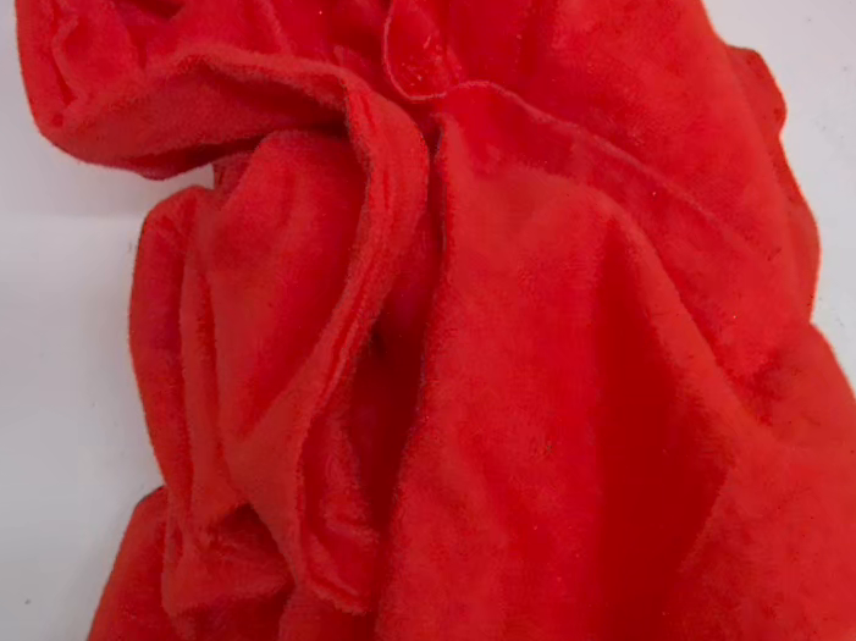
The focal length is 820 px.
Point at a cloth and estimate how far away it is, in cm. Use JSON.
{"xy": [517, 562], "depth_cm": 13.4}
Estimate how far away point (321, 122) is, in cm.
15.4
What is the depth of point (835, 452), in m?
0.124
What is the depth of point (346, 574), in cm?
13.7
